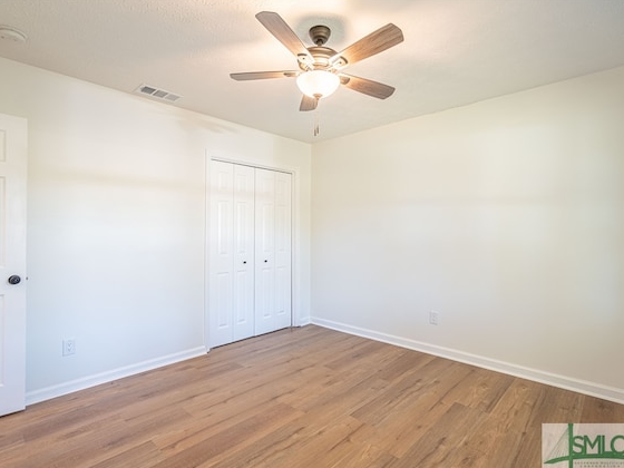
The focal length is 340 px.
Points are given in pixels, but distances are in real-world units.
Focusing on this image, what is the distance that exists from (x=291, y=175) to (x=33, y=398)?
3.31 m

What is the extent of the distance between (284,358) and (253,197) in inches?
71.7

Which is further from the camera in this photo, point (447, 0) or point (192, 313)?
point (192, 313)

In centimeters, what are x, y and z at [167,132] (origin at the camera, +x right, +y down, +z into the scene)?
(-136, -96, 315)

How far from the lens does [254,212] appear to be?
4024 mm

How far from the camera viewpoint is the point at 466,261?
331 cm

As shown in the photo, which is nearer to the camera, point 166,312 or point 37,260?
point 37,260

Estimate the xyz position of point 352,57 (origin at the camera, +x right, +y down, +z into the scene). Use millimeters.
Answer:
(211, -928, 1803)

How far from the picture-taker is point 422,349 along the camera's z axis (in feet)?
11.7

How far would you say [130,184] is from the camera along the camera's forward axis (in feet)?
9.56

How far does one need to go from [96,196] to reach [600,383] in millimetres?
4180

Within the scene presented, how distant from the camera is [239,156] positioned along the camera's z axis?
376 cm

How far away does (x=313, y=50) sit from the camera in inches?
72.0

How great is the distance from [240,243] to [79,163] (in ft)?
5.70

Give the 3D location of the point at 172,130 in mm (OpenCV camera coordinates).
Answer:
(-1330, -976, 3185)

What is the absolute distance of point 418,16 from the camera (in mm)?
1909

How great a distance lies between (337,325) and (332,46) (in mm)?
3200

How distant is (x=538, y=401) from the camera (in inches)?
101

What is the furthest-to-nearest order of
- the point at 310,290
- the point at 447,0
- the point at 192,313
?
1. the point at 310,290
2. the point at 192,313
3. the point at 447,0

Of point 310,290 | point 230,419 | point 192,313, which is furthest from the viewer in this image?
point 310,290

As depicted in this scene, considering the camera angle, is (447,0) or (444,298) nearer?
(447,0)

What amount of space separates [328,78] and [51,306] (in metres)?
2.56

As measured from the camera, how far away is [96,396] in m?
2.53
